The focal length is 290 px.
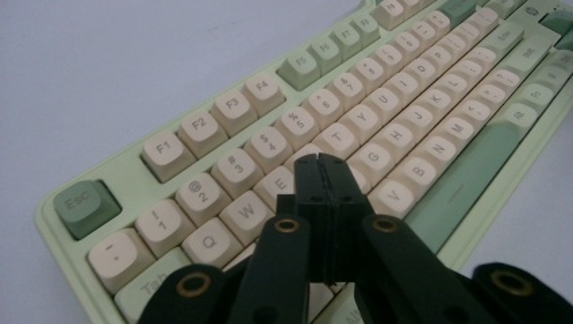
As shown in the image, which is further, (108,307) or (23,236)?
(23,236)

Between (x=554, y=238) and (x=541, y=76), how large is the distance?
0.097m

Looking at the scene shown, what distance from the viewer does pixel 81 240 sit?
11.5cm

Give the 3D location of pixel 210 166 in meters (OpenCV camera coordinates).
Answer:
(-0.035, 0.002, 0.135)

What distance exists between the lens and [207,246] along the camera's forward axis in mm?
114

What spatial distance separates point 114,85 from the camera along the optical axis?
7.92 inches

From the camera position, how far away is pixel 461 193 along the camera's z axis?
0.132 m

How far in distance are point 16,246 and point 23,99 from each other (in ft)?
0.347

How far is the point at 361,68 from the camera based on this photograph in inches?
6.52

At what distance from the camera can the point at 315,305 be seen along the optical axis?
10.3cm

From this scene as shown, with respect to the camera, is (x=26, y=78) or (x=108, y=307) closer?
(x=108, y=307)

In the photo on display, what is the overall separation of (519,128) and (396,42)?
0.274 ft

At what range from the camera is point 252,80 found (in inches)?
5.96

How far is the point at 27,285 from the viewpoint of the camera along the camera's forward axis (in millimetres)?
133

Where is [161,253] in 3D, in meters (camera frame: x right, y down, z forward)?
(-0.049, 0.035, 0.114)

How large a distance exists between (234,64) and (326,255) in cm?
17.7

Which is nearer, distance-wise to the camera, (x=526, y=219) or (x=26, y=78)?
(x=526, y=219)

